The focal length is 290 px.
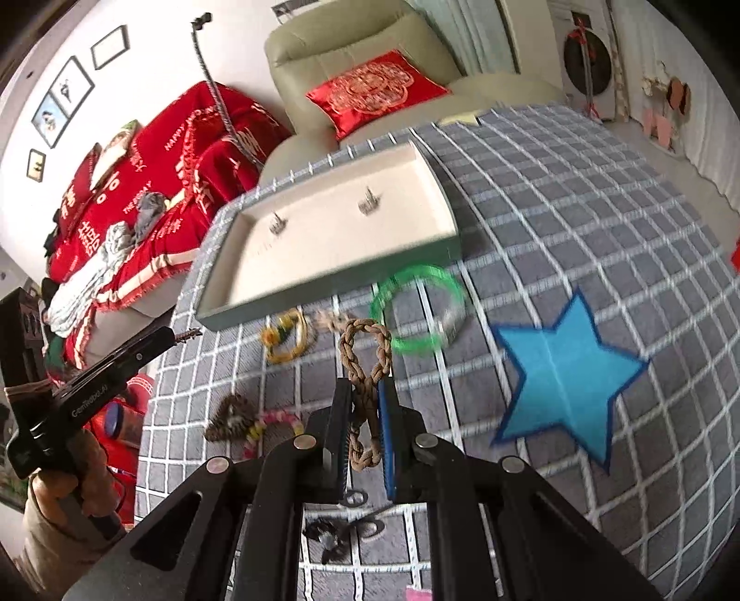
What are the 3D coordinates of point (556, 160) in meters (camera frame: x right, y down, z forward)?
(0.247, -0.198, 0.258)

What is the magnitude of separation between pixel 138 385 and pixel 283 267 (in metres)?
0.76

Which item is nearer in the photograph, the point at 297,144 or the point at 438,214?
the point at 438,214

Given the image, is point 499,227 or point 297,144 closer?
point 499,227

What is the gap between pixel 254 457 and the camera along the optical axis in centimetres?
20.6

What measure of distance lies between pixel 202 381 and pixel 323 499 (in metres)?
0.28

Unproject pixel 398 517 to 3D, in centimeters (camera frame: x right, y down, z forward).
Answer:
(2.3, 12.8, 14.7)

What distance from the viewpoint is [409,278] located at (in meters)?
0.24

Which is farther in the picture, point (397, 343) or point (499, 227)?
point (499, 227)

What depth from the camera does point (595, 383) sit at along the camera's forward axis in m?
0.14

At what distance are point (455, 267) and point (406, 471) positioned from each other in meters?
0.20

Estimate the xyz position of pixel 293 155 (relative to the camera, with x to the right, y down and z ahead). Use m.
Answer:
(-0.200, -0.469, 0.720)

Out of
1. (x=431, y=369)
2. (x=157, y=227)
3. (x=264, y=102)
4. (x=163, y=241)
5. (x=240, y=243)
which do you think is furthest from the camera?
(x=264, y=102)

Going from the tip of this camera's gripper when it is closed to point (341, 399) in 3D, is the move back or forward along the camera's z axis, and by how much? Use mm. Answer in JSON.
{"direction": "back", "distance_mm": 32}

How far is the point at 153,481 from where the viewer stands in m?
0.23

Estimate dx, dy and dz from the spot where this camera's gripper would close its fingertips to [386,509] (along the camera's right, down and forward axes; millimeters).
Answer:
(14, 89, 24)

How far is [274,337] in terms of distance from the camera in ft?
0.84

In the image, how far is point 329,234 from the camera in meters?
0.32

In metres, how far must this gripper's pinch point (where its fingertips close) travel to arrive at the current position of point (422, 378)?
0.08

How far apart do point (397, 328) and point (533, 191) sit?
0.21 m

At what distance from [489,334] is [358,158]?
0.30 meters

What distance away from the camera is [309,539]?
0.15 m

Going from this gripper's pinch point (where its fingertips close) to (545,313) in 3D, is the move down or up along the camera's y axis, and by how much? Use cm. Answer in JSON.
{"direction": "up", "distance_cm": 3.8}

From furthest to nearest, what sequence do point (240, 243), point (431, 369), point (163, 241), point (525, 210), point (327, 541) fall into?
point (163, 241) → point (240, 243) → point (525, 210) → point (431, 369) → point (327, 541)

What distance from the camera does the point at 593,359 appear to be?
5.83 inches

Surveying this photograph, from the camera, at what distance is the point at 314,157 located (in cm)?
67.9

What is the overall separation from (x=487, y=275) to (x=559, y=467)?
0.16 meters
